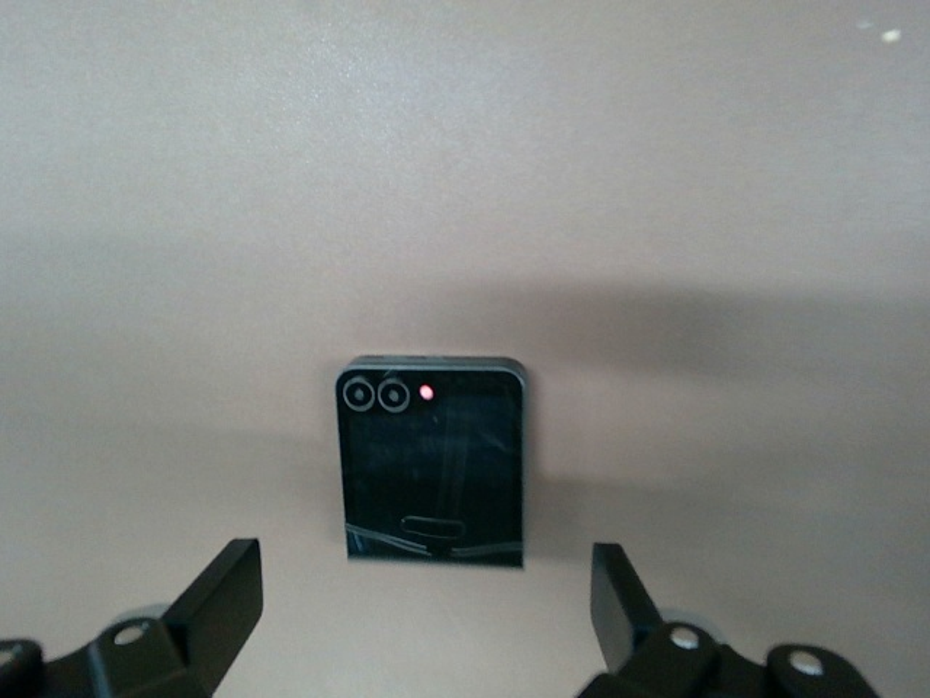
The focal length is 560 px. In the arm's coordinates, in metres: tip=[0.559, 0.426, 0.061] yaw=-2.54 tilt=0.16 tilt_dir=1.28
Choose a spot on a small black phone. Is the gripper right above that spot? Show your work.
Small black phone: at (430, 460)
Spot straight below the gripper: (455, 478)
Gap right in the image ≈ -0.010 m
Gap up in the image ≈ 0.007 m
Image right, in the arm's axes = (cos(yaw), sin(yaw)) = (cos(-2.54), sin(-2.54)) = (-0.824, -0.566)
Image up, in the arm's axes = (-sin(yaw), cos(yaw)) = (0.566, -0.824)
Move = gap right * image right + gap up * image up = -0.010 * (-0.824, -0.566) + 0.007 * (0.566, -0.824) = (0.012, 0.000) m
Goal = tip + move = (0.559, 0.426) + (0.012, 0.000) = (0.571, 0.426) m
Distance to move = sqrt(0.012^2 + 0.000^2) = 0.012 m
Lined up (within 0.02 m)? 0.012 < 0.02, so yes
